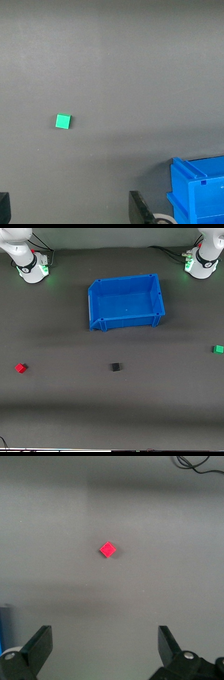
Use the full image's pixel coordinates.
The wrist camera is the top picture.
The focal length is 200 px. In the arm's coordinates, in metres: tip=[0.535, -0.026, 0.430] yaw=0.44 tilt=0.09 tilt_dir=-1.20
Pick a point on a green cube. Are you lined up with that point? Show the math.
Green cube: at (63, 121)
Spot straight below the gripper: (80, 122)
Gap right in the image ≈ -0.046 m
Gap up in the image ≈ 0.010 m
Image right, in the arm's axes = (cos(yaw), sin(yaw)) = (cos(0.44), sin(0.44)) = (0.905, 0.426)
Image up, in the arm's axes = (-sin(yaw), cos(yaw)) = (-0.426, 0.905)
Move = gap right × image right + gap up × image up = -0.046 × (0.905, 0.426) + 0.010 × (-0.426, 0.905) = (-0.046, -0.011) m
Target = tip + move = (0.535, -0.026) + (-0.046, -0.011) = (0.489, -0.037) m
Distance to move = √((-0.046)² + (-0.011)²) = 0.047 m
Lined up (within 0.02 m)? 0.047 ≥ 0.02, so no
